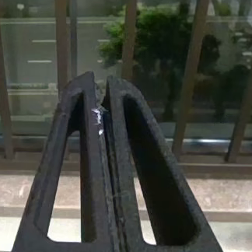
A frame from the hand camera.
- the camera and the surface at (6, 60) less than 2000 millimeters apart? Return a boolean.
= true
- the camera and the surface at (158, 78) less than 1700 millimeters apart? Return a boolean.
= true
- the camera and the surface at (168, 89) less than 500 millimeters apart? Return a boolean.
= false
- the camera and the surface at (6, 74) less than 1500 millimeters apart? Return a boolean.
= true
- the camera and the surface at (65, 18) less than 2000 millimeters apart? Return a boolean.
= true
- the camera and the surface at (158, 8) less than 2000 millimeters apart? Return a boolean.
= true
